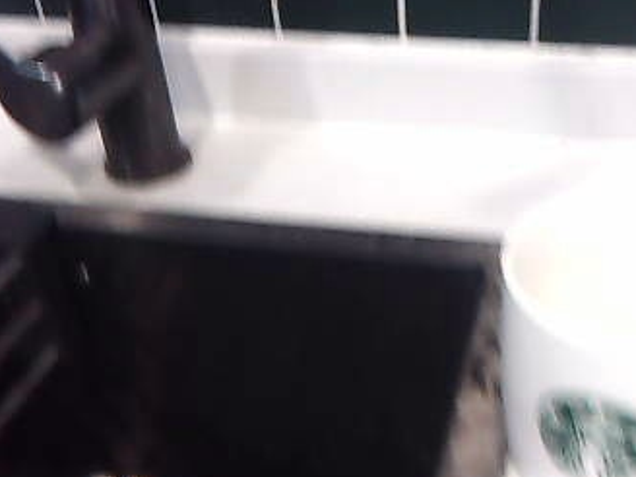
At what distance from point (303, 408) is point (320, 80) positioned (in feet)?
0.648

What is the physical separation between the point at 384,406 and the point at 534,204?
0.138 metres

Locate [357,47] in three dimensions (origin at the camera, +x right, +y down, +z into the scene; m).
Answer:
(0.024, -0.113, 0.532)

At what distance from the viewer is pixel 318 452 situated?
522mm

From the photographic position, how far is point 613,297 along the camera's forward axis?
305 mm

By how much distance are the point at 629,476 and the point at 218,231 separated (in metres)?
0.257

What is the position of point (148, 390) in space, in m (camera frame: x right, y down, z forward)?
(-0.100, 0.091, 0.535)

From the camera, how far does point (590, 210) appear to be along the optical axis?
11.71 inches

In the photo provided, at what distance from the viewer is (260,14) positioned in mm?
550

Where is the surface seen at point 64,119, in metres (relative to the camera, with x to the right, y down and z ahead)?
(-0.120, -0.056, 0.446)

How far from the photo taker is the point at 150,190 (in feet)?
1.687

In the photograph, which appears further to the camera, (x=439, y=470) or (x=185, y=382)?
(x=185, y=382)

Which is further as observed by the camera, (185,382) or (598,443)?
(185,382)

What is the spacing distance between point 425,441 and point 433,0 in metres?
0.251

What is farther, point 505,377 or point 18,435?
point 18,435

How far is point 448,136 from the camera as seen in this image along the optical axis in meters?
0.537

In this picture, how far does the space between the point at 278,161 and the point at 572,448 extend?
0.301 m

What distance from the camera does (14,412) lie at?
0.485 metres

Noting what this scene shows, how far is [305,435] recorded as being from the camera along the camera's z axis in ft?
1.696

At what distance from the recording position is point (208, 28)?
566 millimetres

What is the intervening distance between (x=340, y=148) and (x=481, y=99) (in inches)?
3.53

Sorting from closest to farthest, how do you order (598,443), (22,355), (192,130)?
(598,443) → (22,355) → (192,130)

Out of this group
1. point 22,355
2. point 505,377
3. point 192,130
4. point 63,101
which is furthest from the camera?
point 192,130
